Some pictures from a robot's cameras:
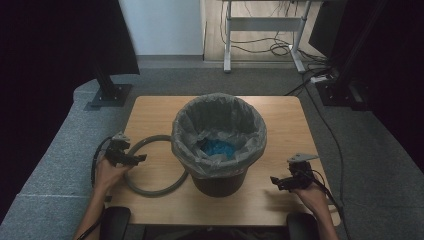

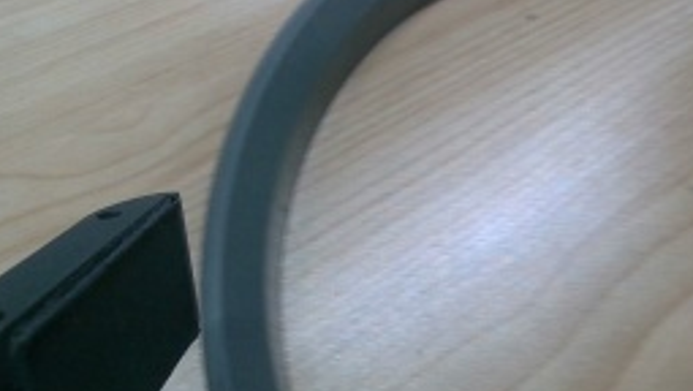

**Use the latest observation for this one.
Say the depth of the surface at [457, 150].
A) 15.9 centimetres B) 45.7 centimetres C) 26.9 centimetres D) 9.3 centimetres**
A

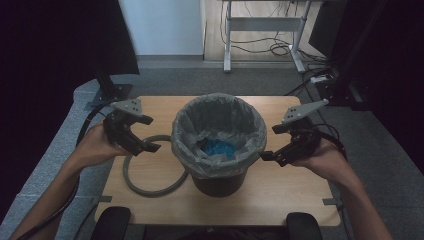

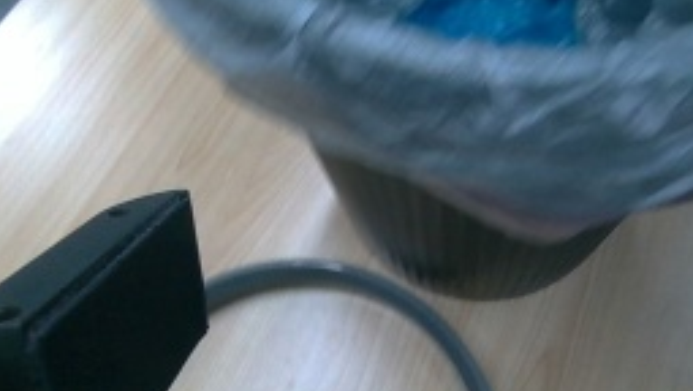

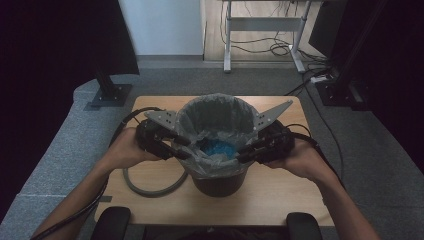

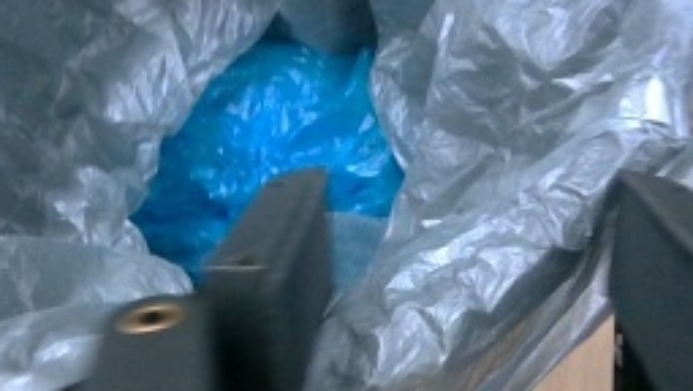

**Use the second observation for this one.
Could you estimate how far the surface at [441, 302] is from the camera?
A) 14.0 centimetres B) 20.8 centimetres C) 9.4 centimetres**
A

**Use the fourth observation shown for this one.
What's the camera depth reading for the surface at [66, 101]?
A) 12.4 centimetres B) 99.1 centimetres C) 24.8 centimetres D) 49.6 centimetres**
D

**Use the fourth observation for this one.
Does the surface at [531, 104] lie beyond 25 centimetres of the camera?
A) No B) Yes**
A

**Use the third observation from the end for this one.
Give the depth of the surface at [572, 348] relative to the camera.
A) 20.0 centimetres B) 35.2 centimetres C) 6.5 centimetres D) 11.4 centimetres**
B

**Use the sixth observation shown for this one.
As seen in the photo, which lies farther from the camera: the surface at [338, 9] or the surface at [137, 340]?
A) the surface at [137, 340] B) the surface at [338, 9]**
B

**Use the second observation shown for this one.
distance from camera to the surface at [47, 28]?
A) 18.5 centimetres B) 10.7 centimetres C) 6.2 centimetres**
A

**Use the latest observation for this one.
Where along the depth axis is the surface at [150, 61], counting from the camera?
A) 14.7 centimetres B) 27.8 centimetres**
B

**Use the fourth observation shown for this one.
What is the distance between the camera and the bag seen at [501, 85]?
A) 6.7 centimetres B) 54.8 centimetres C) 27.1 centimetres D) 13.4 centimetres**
D

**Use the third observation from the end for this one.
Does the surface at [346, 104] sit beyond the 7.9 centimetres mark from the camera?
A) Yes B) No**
A

